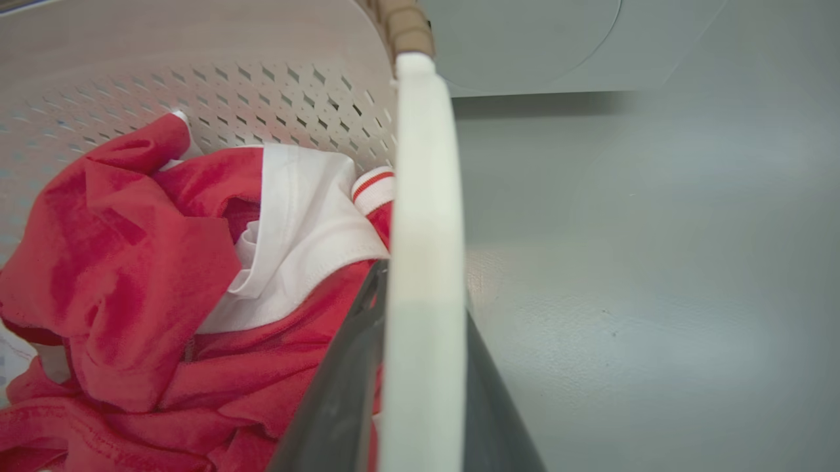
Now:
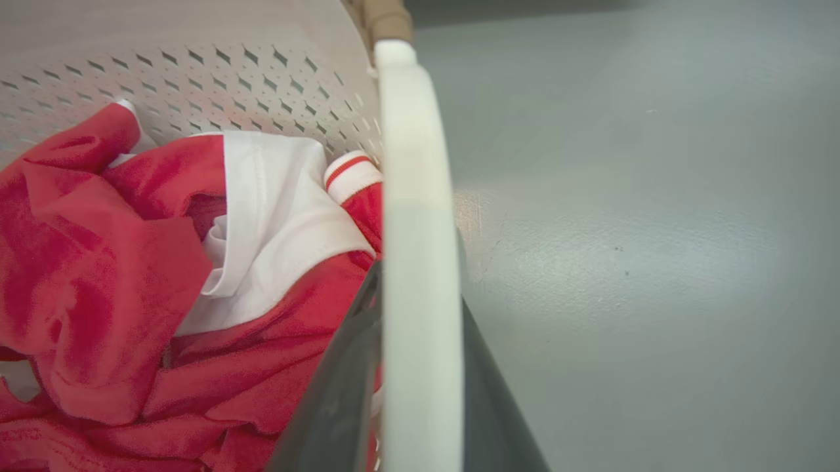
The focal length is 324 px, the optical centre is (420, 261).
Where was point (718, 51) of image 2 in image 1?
[681, 130]
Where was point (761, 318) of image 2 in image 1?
[731, 405]
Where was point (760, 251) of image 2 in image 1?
[728, 332]
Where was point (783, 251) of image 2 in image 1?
[751, 333]
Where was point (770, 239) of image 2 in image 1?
[738, 320]
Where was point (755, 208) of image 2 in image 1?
[721, 286]
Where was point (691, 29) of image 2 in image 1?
[654, 109]
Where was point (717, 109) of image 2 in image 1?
[680, 186]
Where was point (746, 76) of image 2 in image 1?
[709, 155]
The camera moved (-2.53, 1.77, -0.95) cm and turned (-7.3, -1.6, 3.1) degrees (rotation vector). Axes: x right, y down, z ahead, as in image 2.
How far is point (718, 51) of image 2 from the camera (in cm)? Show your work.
Same point in image 1: (681, 130)
Lens distortion: too large to triangulate
Estimated depth ≈ 25.3 cm
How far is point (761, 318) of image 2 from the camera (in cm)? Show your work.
Same point in image 1: (731, 405)
Lens distortion: too large to triangulate
Estimated depth ≈ 22.7 cm
